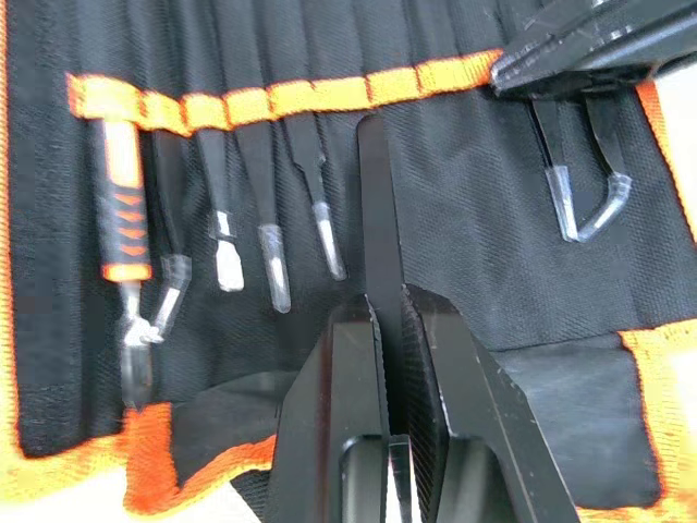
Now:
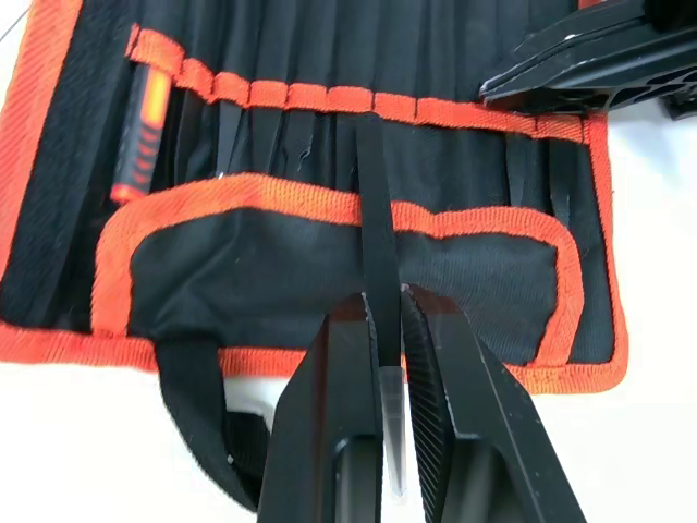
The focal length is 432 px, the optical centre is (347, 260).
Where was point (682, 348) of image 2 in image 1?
out of view
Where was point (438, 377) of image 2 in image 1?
on the gripper
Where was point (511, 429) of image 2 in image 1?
on the gripper
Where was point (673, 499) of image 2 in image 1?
out of view
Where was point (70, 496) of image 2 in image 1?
out of view
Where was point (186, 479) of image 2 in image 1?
out of view
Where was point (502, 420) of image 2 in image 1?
on the gripper
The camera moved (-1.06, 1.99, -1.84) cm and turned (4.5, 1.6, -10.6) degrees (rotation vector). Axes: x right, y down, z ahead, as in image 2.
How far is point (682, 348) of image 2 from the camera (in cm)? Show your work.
In image 1: out of view, so can't triangulate
Estimated depth ≈ 14.8 cm
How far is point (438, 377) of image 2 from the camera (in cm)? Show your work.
In image 1: it moves with the camera, so can't triangulate
Estimated depth ≈ 6.6 cm
